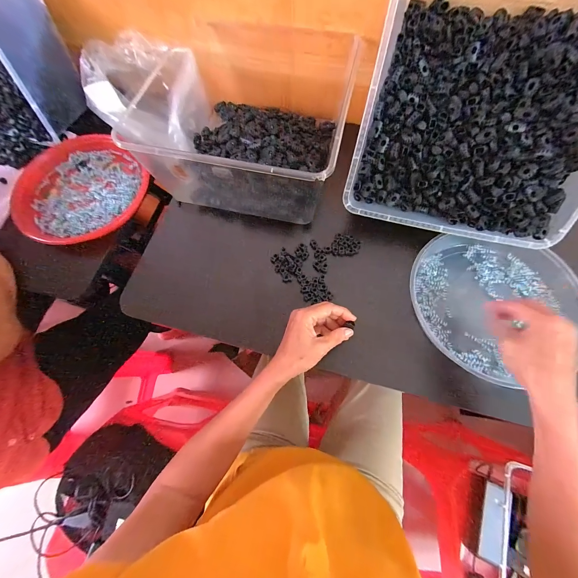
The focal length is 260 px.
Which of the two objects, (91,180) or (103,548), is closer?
(103,548)

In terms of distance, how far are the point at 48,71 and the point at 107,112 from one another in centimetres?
12.5

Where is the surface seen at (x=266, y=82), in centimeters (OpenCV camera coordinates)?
(-4.5, -41.8, 52.1)

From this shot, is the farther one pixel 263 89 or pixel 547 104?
pixel 263 89

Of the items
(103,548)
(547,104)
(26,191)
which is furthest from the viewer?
(26,191)

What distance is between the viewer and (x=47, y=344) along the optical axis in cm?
50.6

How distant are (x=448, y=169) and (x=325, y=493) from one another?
1.520 ft

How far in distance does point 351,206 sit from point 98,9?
670 millimetres

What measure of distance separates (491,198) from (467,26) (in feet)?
0.768

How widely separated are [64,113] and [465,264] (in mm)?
820

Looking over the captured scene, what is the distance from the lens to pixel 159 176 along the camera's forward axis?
43.4 centimetres

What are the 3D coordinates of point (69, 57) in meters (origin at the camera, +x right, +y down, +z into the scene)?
(-0.448, -0.472, 0.527)

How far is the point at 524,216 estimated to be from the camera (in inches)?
13.90

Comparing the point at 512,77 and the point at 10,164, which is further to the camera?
the point at 10,164

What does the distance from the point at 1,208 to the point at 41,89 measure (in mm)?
241

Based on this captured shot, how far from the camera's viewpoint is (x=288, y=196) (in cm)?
43.5

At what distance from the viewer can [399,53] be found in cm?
35.4

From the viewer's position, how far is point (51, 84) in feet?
1.635

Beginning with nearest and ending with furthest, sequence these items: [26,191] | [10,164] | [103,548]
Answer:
[103,548], [26,191], [10,164]

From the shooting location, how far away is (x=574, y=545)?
236mm

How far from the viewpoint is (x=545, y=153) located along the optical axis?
338mm

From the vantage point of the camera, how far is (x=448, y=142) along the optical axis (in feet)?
1.208

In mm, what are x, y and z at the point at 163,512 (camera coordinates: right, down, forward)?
(-134, 239, 277)
